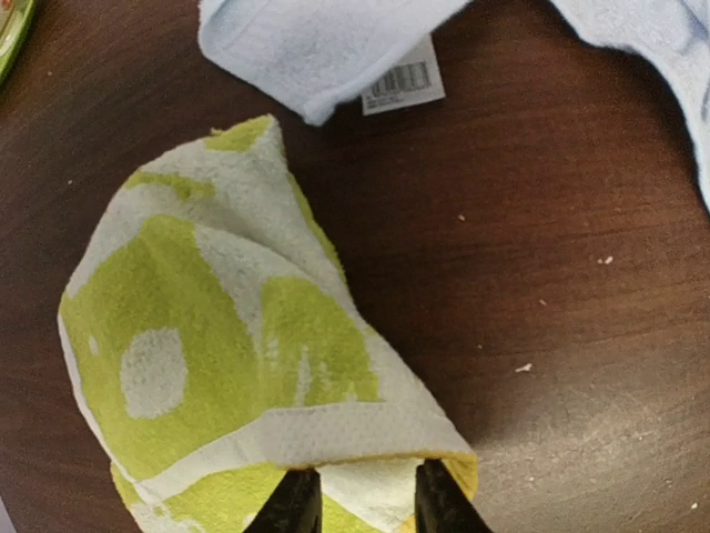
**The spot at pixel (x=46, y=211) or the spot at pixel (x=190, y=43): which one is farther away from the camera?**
spot at pixel (x=46, y=211)

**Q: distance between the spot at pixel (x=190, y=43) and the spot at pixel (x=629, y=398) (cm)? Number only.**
25

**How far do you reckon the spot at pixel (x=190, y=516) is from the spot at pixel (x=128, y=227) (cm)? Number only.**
13

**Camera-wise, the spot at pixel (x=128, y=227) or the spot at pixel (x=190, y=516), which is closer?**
spot at pixel (x=128, y=227)

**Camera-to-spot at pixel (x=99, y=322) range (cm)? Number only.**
12

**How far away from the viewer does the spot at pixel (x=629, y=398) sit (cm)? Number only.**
11

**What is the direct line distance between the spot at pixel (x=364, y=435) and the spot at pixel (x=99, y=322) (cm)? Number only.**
11

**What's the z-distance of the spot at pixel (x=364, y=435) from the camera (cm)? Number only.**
8

